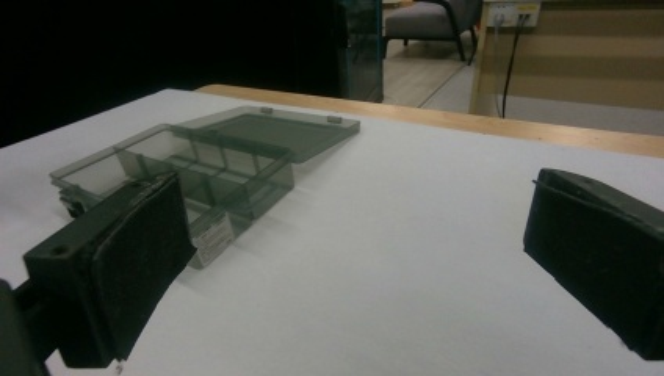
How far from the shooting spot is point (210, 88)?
73.4 centimetres

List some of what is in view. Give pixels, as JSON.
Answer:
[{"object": "box", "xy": [196, 168]}]

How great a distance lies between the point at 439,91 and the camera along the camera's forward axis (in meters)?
2.46

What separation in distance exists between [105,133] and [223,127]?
201 mm

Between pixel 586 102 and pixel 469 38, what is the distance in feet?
8.67

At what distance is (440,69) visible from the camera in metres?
2.92

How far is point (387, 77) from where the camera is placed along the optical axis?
2877 mm

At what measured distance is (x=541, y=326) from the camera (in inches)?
7.59

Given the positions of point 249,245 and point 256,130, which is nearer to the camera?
point 249,245

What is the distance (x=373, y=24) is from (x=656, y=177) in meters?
1.83

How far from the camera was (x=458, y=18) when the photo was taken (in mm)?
3112

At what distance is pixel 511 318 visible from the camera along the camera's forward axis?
19.9cm

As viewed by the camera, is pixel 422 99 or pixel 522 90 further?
pixel 422 99

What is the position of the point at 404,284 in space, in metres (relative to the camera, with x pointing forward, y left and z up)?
(0.228, -0.049, -0.065)

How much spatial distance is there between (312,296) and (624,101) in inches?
59.19

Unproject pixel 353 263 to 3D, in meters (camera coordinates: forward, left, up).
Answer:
(0.249, -0.016, -0.056)

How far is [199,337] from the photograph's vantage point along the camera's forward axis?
0.21 metres
